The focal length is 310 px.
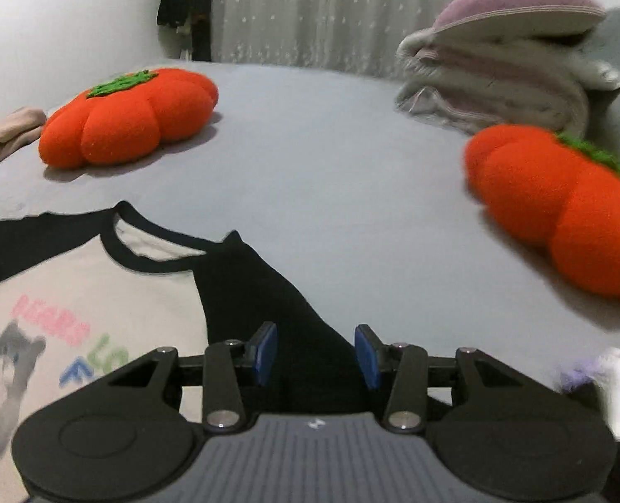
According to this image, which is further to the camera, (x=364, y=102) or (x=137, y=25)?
(x=137, y=25)

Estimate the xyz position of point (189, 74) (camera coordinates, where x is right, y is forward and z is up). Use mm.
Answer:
(-231, 489, 339)

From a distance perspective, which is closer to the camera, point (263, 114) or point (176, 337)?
point (176, 337)

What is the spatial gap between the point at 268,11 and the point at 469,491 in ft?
8.497

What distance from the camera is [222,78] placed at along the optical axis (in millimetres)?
911

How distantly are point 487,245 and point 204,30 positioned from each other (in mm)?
2735

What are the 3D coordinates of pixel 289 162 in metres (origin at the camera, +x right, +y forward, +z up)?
(-0.029, 0.423, 0.126)

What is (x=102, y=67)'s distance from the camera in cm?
159.2

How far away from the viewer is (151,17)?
1.721 meters

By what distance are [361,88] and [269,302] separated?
906mm

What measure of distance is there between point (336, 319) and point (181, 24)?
263.5 cm

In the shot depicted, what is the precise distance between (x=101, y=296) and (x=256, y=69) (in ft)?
3.782

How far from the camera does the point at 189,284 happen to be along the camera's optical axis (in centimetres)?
23.7

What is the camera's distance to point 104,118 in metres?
0.356

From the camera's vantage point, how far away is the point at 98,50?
57.62 inches

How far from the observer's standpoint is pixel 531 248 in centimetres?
30.3

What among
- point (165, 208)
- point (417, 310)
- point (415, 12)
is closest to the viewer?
point (417, 310)

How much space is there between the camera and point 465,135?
62.7 centimetres

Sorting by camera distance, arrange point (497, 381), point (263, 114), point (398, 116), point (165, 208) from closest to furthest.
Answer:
point (497, 381) → point (165, 208) → point (263, 114) → point (398, 116)

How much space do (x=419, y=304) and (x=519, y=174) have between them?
183mm

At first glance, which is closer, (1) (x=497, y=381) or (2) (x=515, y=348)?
(1) (x=497, y=381)

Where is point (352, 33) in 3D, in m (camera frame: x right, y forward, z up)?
(0.289, 1.763, 1.530)

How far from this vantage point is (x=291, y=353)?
0.184 metres
